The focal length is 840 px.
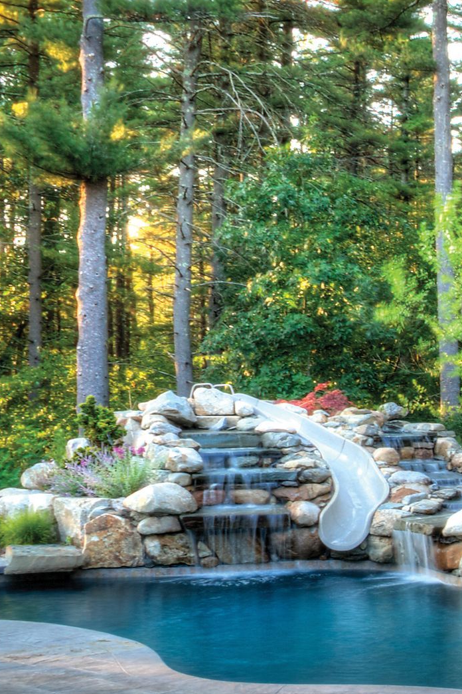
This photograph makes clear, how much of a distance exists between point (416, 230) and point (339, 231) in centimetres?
351

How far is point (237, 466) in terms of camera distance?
376 inches

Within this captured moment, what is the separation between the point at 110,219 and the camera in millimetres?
15996

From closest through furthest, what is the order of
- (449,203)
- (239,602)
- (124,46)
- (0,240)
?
(239,602)
(449,203)
(124,46)
(0,240)

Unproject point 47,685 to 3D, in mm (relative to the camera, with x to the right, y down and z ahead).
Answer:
(-885, 1628, 4080)

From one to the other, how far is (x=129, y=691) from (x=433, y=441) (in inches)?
334

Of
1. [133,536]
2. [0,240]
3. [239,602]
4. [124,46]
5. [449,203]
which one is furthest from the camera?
[0,240]

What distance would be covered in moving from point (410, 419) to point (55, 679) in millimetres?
11229

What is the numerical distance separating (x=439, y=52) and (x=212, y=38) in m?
4.70

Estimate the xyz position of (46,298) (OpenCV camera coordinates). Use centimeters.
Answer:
(-381, -101, 1745)

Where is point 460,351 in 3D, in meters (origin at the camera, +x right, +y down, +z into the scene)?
(3.56, 0.08, 13.10)

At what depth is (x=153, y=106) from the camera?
685 inches

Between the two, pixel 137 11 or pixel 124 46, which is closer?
pixel 137 11

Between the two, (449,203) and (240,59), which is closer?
(449,203)

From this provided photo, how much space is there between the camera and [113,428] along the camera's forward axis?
9932 millimetres

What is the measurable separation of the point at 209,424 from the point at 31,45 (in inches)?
325

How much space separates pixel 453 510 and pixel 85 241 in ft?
20.3

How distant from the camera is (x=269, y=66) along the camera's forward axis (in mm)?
14997

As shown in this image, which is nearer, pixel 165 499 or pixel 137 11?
pixel 165 499

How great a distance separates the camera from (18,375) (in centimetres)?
1406

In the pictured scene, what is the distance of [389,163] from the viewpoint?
814 inches

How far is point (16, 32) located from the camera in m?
15.6

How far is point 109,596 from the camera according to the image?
7.20 meters
